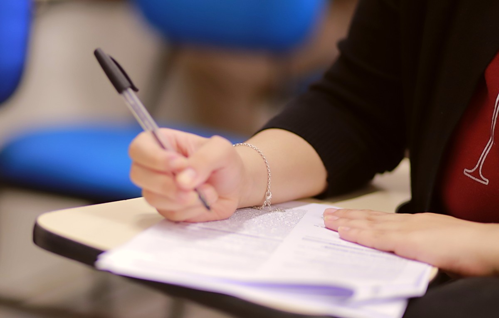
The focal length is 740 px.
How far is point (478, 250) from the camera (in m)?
0.483
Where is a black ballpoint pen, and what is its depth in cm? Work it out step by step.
Pixel: (134, 100)
Endpoints: (98, 48), (209, 208)
Span in pixels = √((209 - 98)² + (208 - 48)²) = 195 px
Actual span ≈ 13.6 cm
Distance = focal length · actual span / span in pixels = 740 · 13.6 / 195 = 51.6 cm
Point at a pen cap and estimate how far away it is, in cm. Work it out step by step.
Pixel: (114, 72)
Endpoints: (95, 49), (135, 91)
Span in pixels = √((135 - 95)² + (91 - 49)²) = 58 px
Actual span ≈ 4.1 cm
Distance = focal length · actual span / span in pixels = 740 · 4.1 / 58 = 52.3 cm
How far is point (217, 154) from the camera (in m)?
0.501
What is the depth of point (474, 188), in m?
0.568
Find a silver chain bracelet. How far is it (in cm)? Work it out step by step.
Pixel: (268, 176)
Endpoints: (252, 144), (276, 210)
Span in pixels = √((276 - 252)² + (210 - 144)²) = 70 px
Actual span ≈ 5.5 cm
Distance = focal length · actual span / span in pixels = 740 · 5.5 / 70 = 58.1 cm
